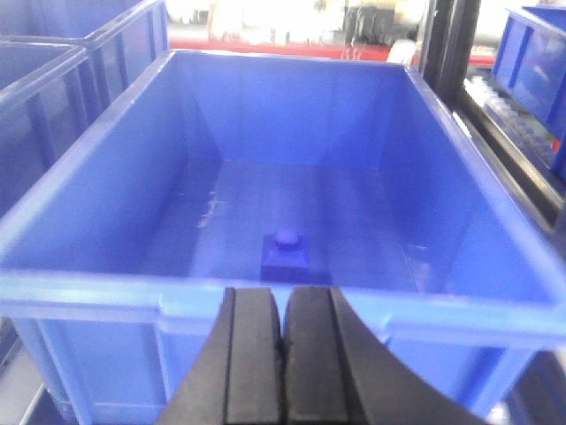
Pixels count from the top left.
Of the surface at x=182, y=325 and the surface at x=329, y=334, the camera is farther from the surface at x=182, y=325.
The surface at x=408, y=407 has a depth from the camera of 67 millimetres.
Going straight from the surface at x=182, y=325 to the surface at x=151, y=364 covers 65 millimetres.
When the surface at x=151, y=364 and the surface at x=17, y=389 are compared by camera distance, the farther is the surface at x=17, y=389.
Straight-line distance, the surface at x=408, y=407 to the surface at x=79, y=147: 364 millimetres.
In camera coordinates, the surface at x=79, y=147 has a depth of 368 millimetres.
The surface at x=299, y=261 lies at roughly 401 millimetres from the camera.
